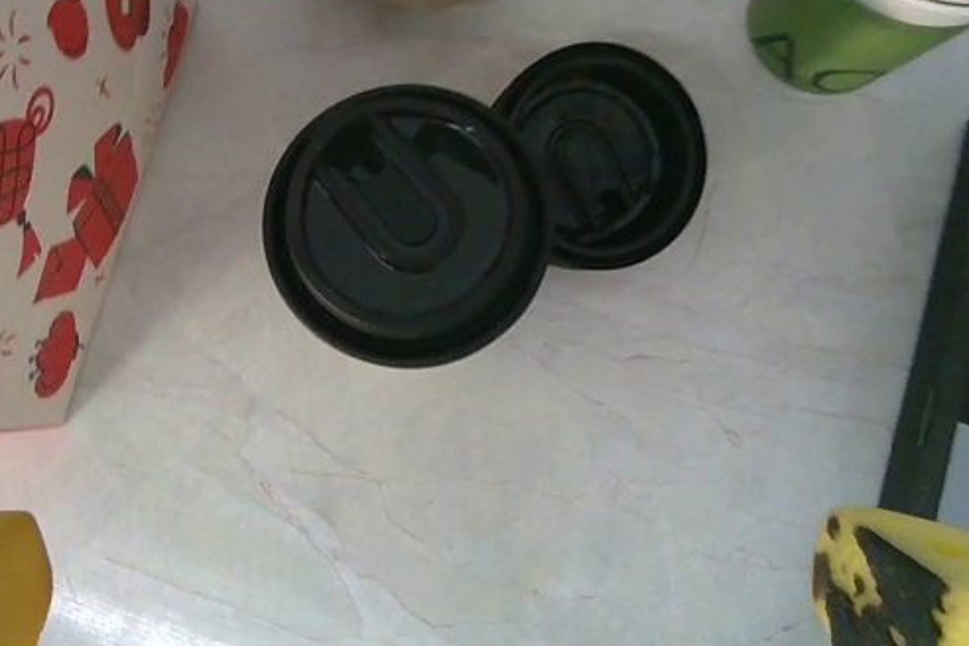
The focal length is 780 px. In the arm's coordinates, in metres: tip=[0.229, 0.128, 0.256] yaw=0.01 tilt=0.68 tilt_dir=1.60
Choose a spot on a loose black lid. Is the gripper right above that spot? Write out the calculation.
Loose black lid: at (603, 154)
Spot straight below the gripper: (439, 465)
Gap right in the image ≈ 0.071 m
Gap up in the image ≈ 0.127 m
Image right, in the arm's axes = (cos(yaw), sin(yaw)) = (cos(0.01), sin(0.01)) = (1.000, 0.010)
Image up, in the arm's axes = (-sin(yaw), cos(yaw)) = (-0.010, 1.000)
Move = gap right × image right + gap up × image up = 0.071 × (1.000, 0.010) + 0.127 × (-0.010, 1.000) = (0.070, 0.128) m
Target = tip + move = (0.229, 0.128) + (0.070, 0.128) = (0.299, 0.256) m
Length of the move = √(0.070² + 0.128²) = 0.146 m
Lined up (within 0.02 m)? 0.146 ≥ 0.02, so no
